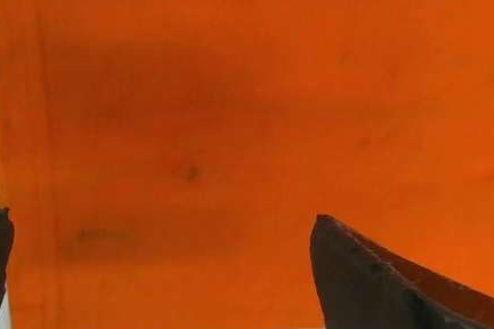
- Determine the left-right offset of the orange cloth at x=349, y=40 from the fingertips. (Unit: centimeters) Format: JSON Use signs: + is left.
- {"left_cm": -7.2}
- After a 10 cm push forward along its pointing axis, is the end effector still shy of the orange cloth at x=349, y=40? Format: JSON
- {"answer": false}
